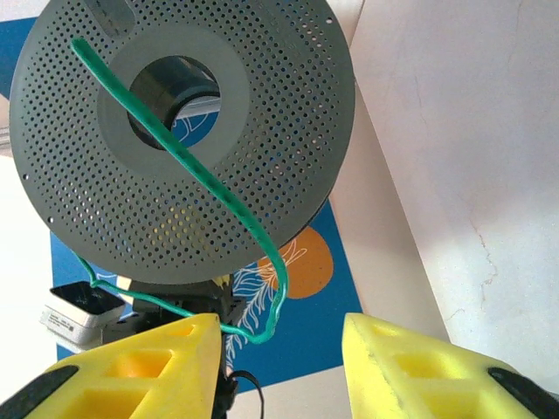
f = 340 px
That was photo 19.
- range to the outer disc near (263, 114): 181 millimeters
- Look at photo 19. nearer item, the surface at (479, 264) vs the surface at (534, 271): the surface at (534, 271)
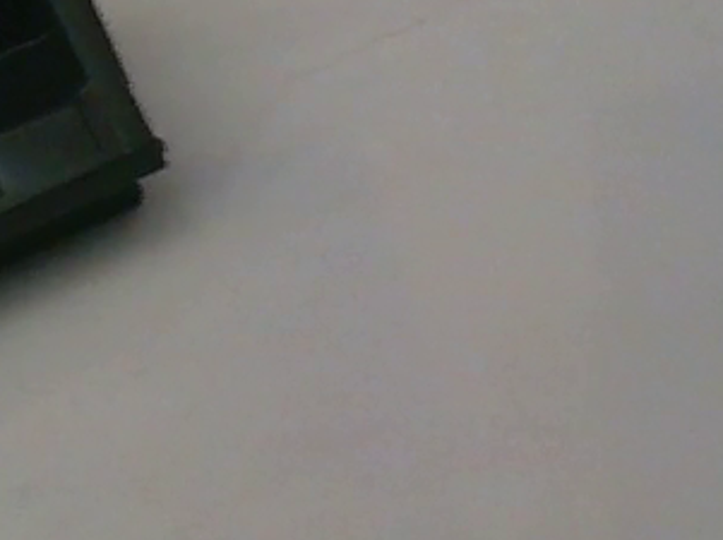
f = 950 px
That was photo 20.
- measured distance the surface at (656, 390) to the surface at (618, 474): 25 millimeters
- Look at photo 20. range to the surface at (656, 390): 210 millimeters
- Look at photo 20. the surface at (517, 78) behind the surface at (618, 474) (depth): 120 millimeters
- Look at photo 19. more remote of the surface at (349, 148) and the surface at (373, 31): the surface at (349, 148)
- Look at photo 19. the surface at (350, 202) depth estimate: 777 millimeters
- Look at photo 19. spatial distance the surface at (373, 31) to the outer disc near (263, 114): 599 millimeters
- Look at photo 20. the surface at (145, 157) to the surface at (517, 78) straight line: 122 millimeters
